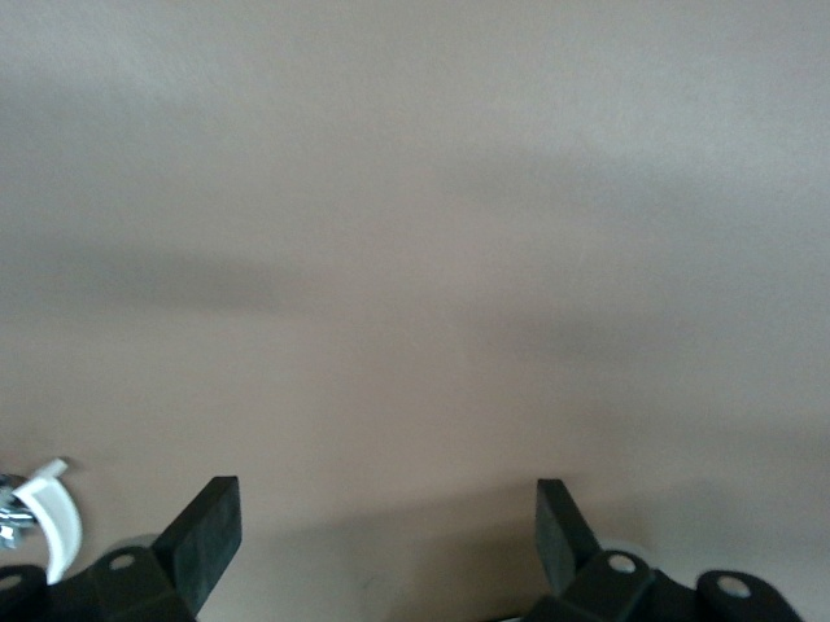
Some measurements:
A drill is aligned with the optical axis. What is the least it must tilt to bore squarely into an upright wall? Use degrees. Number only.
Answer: 69
